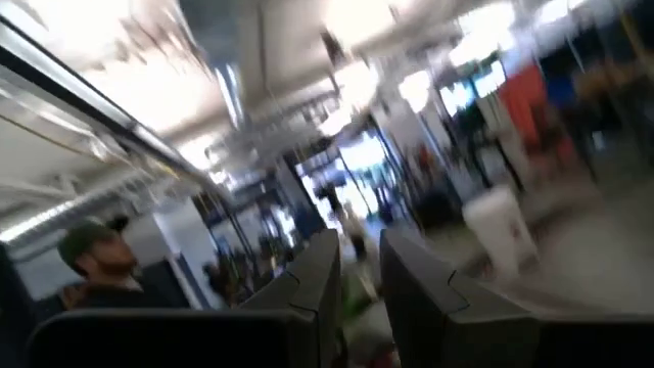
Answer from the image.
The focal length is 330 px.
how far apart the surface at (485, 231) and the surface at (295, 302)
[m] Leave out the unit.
3.103

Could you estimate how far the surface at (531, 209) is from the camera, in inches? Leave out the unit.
154.2

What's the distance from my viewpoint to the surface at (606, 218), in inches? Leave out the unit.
111.5

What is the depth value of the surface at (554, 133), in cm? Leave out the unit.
402.9

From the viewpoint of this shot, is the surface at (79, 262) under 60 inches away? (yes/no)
Yes.

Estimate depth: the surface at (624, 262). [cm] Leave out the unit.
216.9

